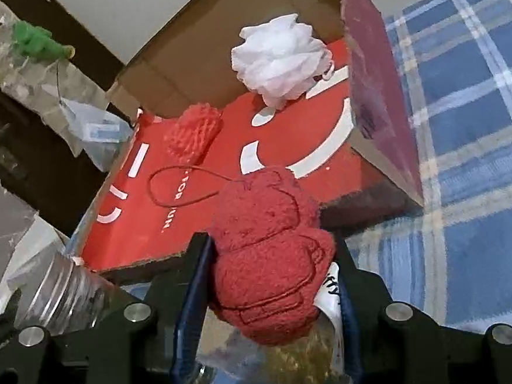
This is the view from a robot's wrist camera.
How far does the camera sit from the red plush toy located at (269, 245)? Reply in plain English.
Looking through the camera, the red plush toy located at (269, 245) is about 102 millimetres away.

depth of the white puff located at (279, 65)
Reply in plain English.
The white puff located at (279, 65) has a depth from the camera of 348 millimetres.

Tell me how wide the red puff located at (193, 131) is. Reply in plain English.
The red puff located at (193, 131) measures 47 millimetres across.

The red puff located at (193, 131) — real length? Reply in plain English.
Lengthwise, the red puff located at (193, 131) comes in at around 77 millimetres.

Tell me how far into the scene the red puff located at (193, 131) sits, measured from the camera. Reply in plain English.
The red puff located at (193, 131) appears at a camera distance of 417 millimetres.

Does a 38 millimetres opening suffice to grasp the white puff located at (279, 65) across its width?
no

